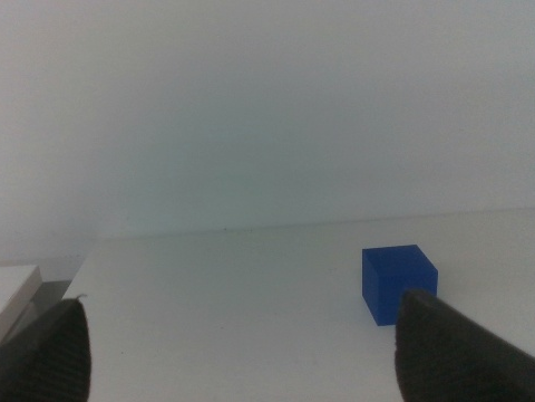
Operator: does the gripper need to shift left to line up with the blue cube seen at (398, 268)
Robot: No.
Operator: Along the gripper's pointing direction, how far is the fingertip plane from the blue cube seen at (398, 268) in cm? Leave out the unit.
Robot: 28.5
